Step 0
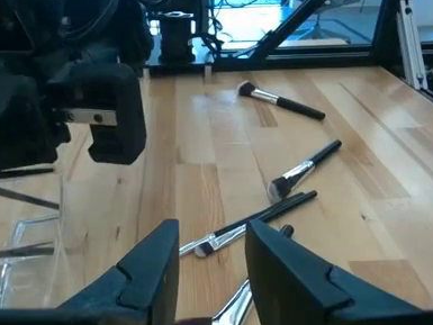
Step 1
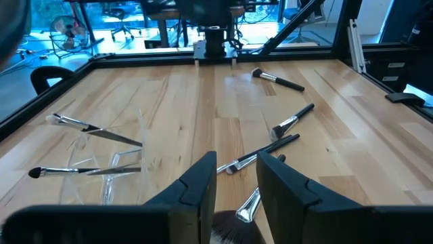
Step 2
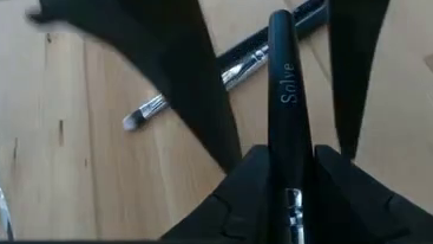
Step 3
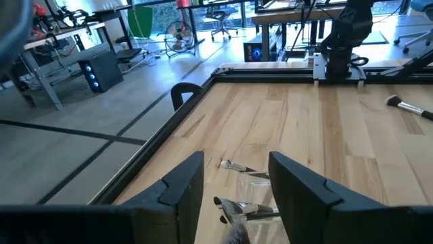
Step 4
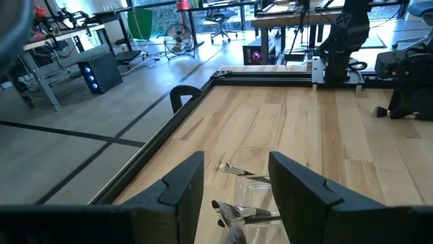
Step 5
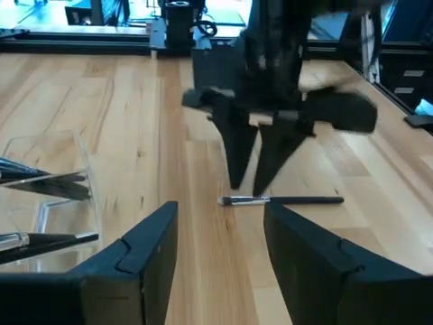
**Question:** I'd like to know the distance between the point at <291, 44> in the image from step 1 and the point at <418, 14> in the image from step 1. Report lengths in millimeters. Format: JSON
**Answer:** {"estimate_mm": 345}

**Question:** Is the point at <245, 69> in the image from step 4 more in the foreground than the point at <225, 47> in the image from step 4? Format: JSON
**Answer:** {"estimate": true}

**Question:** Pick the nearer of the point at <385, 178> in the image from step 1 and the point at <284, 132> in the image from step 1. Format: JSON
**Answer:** {"estimate": "point at <385, 178> in the image from step 1"}

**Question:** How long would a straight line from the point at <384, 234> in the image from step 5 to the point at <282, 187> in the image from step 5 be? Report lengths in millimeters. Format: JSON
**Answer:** {"estimate_mm": 108}

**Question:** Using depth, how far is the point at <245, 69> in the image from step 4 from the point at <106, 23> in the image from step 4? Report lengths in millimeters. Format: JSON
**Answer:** {"estimate_mm": 3729}

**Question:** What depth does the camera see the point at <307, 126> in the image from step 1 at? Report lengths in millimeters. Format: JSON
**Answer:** {"estimate_mm": 370}

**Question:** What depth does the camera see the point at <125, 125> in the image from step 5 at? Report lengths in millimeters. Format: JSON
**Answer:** {"estimate_mm": 395}

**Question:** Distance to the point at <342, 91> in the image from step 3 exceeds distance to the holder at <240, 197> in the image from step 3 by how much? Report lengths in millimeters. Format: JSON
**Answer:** {"estimate_mm": 213}

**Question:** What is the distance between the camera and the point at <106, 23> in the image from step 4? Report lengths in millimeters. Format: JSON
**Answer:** {"estimate_mm": 3599}

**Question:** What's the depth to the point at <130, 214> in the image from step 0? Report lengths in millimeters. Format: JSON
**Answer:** {"estimate_mm": 327}

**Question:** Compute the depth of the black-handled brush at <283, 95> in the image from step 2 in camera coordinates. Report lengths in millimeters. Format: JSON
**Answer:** {"estimate_mm": 107}

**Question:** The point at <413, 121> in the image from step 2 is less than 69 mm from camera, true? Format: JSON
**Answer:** {"estimate": false}

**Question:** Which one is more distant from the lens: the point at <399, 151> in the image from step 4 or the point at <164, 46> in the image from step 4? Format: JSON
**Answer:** {"estimate": "point at <164, 46> in the image from step 4"}

